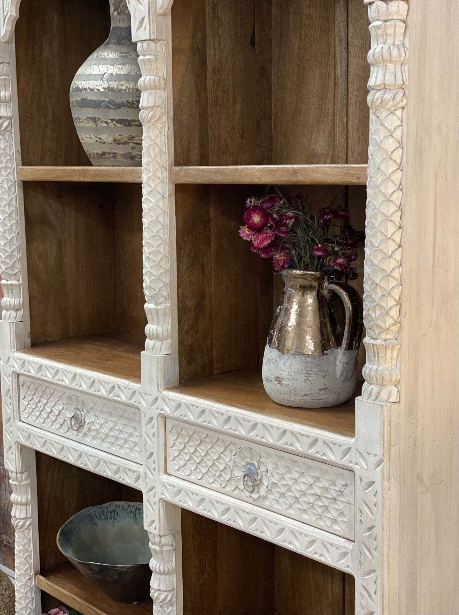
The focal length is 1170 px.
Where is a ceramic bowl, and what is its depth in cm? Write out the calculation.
Location: (110, 549)
Edges: (84, 509), (144, 599)
Span in pixels = sqrt((144 - 84)**2 + (599 - 509)**2) = 108 px
Physical span ~ 24.6 cm
Distance from the camera = focal length * physical span / span in pixels = 1170 * 24.6 / 108 = 266.5 cm
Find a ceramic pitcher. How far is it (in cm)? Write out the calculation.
Location: (313, 342)
Edges: (305, 407), (322, 272)
Span in pixels = sqrt((322 - 305)**2 + (407 - 272)**2) = 136 px
Physical span ~ 23.2 cm
Distance from the camera = focal length * physical span / span in pixels = 1170 * 23.2 / 136 = 199.6 cm
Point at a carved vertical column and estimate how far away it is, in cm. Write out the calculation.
Location: (155, 197)
Edges: (152, 42), (159, 352)
Span in pixels = sqrt((159 - 152)**2 + (352 - 42)**2) = 310 px
Physical span ~ 56.3 cm
Distance from the camera = focal length * physical span / span in pixels = 1170 * 56.3 / 310 = 212.5 cm
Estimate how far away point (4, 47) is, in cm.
242.8
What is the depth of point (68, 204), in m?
2.621
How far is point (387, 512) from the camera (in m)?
1.827
